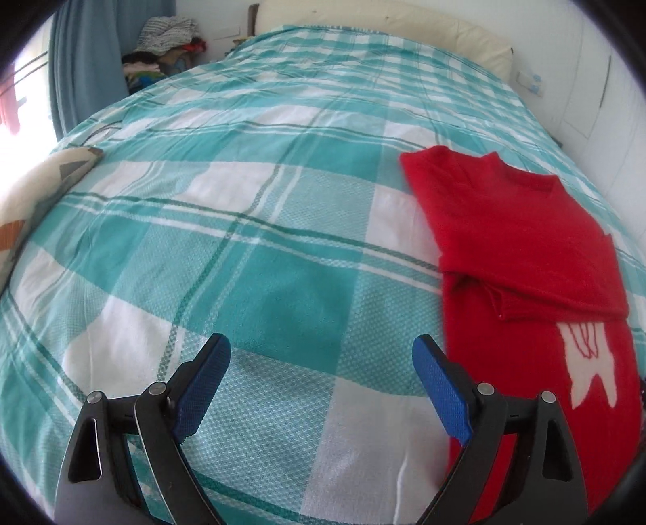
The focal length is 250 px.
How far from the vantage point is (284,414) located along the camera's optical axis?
10.3 centimetres

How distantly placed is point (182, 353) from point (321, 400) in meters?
0.079

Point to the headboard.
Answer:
(384, 28)

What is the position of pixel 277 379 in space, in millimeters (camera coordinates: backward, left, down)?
(-113, 20, 55)

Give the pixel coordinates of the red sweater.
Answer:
[521,258]

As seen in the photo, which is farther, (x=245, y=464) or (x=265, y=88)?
(x=265, y=88)

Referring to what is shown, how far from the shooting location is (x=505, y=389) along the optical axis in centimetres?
10.3

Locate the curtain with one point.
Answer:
(84, 60)

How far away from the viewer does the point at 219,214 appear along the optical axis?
0.611ft

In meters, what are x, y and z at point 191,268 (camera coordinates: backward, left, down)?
(-0.152, 0.086, 0.000)

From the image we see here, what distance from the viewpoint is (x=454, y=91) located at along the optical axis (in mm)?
706

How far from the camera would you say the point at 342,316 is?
139 mm

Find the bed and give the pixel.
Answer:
[250, 250]

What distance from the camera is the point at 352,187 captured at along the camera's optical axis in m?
0.213

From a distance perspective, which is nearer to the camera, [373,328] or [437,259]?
[373,328]

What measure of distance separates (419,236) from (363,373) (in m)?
0.121

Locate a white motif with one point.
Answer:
(589, 363)

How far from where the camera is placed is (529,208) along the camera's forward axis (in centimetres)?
22.0

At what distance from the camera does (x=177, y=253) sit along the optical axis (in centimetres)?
15.9

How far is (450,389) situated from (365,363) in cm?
5.7

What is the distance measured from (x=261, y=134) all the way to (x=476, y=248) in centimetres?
26.5

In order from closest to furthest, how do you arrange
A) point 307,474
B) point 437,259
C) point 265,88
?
1. point 307,474
2. point 437,259
3. point 265,88
